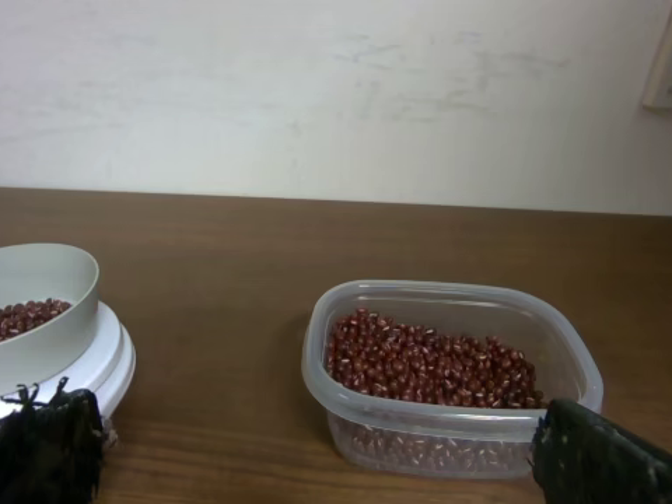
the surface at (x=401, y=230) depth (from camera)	555 millimetres
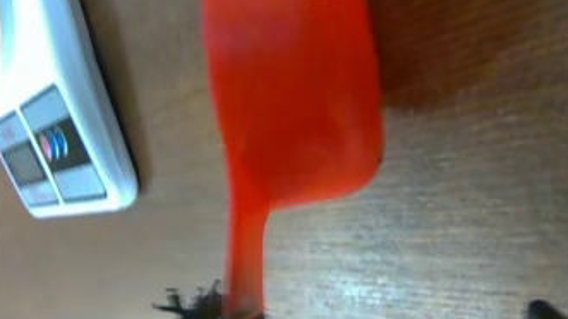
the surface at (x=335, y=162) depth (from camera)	114 millimetres
